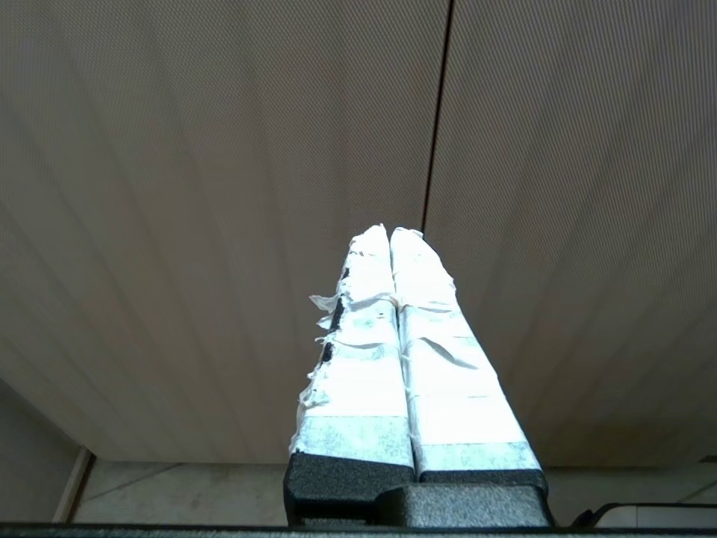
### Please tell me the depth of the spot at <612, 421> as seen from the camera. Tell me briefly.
About 58.3 cm.

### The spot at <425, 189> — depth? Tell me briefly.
Close to 30.7 cm.

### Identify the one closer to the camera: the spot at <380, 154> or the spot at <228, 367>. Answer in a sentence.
Pretty sure it's the spot at <380, 154>.

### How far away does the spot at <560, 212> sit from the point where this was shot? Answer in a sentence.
The camera is 32.2 cm from the spot at <560, 212>.

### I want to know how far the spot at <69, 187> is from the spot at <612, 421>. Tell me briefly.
Estimated: 61.2 cm.

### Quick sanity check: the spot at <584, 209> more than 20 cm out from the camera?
yep

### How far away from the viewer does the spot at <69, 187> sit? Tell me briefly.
30.8 cm.

